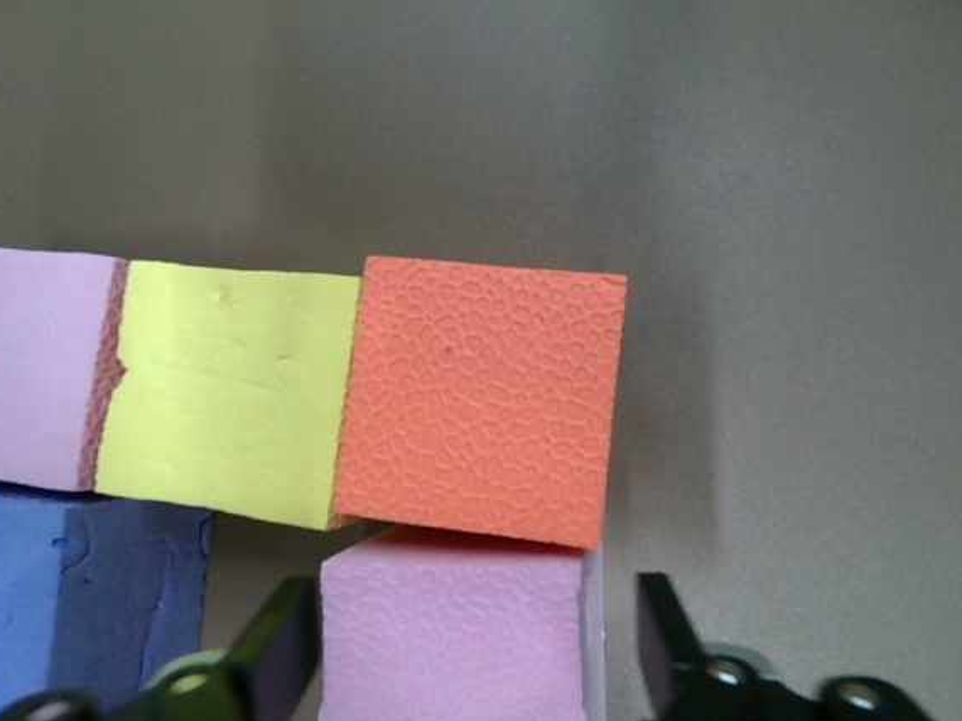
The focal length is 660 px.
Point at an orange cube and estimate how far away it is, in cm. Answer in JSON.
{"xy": [480, 399], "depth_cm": 14.4}
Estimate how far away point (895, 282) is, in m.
0.190
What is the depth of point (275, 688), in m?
0.126
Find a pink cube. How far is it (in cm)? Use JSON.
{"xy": [458, 645], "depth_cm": 12.9}
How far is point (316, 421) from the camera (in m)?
0.151
